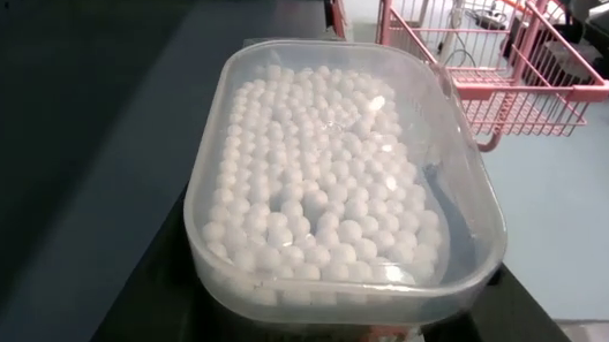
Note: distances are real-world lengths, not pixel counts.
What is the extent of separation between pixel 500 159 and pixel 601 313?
68.2 cm

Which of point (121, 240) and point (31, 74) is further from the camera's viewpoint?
point (31, 74)

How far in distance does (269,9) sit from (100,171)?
0.876ft

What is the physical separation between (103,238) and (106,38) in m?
0.219

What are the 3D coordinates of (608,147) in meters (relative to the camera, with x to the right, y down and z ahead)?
(1.311, -0.098, 1.711)

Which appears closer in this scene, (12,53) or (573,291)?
(12,53)

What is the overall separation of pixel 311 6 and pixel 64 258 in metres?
0.355

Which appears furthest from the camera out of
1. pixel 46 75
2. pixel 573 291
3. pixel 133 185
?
pixel 573 291

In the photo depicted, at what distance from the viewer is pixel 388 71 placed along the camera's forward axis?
148mm

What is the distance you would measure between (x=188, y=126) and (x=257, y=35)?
149 mm

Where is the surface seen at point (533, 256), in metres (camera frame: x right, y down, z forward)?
(0.738, 0.278, 1.250)

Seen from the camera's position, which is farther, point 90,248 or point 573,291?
point 573,291

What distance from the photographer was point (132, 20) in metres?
0.341

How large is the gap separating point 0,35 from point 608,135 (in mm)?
2187

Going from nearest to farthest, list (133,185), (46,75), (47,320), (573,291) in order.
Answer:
1. (47,320)
2. (133,185)
3. (46,75)
4. (573,291)

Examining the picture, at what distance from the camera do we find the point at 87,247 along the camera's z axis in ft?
0.519

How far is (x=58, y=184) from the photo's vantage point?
18.3 centimetres

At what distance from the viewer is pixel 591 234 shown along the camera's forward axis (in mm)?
1334

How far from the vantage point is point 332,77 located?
0.144 meters

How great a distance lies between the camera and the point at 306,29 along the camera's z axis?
36.7 centimetres

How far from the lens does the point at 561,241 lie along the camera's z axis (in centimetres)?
130.3

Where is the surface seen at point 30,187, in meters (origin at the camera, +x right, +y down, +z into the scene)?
(-0.138, 0.008, 0.180)

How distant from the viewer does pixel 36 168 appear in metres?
0.190
